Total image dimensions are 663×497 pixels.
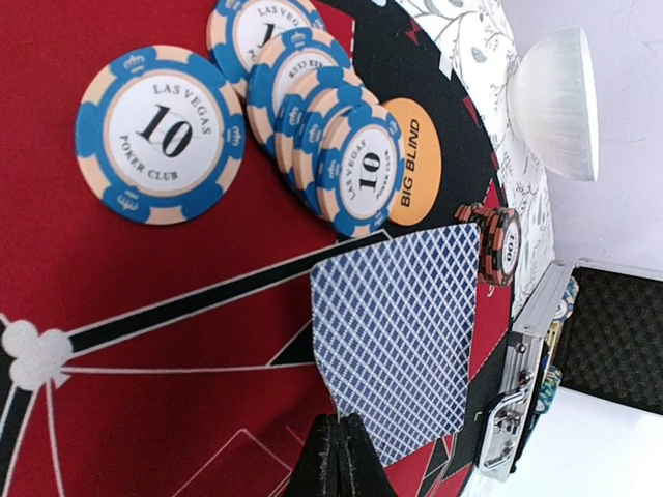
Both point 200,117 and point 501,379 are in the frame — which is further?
point 501,379

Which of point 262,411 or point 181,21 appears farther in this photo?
point 262,411

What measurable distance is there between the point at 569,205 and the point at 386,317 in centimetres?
46.1

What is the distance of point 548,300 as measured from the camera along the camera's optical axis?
308 millimetres

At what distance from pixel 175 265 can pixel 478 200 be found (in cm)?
16.6

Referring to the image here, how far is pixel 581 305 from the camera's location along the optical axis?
1.313 feet

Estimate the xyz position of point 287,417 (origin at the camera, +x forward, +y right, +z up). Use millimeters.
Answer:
(105, -15, -55)

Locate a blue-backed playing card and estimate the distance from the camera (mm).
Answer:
(404, 331), 99 mm

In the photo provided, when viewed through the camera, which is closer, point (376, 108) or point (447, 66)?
point (376, 108)

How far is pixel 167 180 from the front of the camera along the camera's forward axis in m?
0.069

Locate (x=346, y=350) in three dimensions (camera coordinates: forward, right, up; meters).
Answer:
(0.092, 0.004, -0.028)

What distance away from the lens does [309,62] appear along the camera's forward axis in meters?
0.084

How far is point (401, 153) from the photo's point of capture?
111 mm

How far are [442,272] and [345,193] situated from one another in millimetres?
37

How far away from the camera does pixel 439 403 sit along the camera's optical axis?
4.36 inches

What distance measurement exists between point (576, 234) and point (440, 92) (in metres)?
0.444

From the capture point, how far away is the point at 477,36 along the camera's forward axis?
18.3 cm

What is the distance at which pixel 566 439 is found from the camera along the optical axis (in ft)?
1.393

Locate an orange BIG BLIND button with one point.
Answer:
[412,161]
